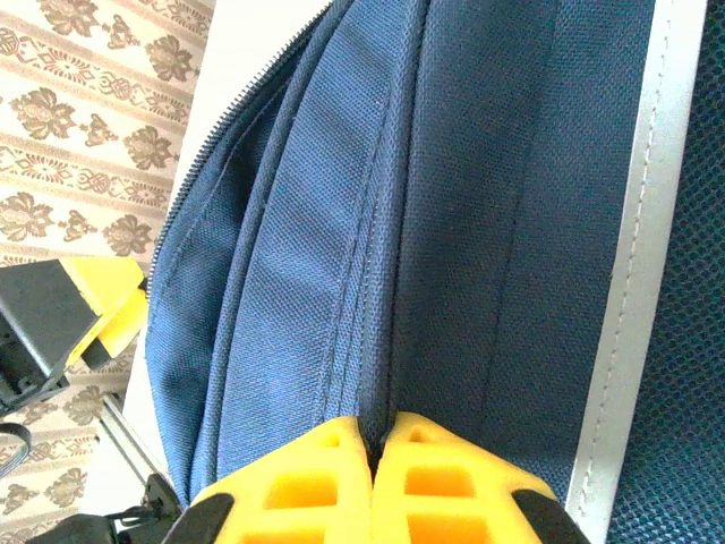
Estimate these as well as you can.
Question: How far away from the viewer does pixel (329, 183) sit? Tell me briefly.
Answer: It's about 11.1 cm away.

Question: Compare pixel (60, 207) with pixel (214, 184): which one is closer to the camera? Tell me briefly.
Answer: Closer: pixel (214, 184)

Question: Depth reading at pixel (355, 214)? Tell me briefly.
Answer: It's about 10.6 cm away.

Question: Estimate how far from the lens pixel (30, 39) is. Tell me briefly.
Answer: The camera is 55.6 cm from pixel (30, 39).

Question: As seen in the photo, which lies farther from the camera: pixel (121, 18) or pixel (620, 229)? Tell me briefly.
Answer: Pixel (121, 18) sits farther back.

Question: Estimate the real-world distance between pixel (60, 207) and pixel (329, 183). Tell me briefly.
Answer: 66.5 cm

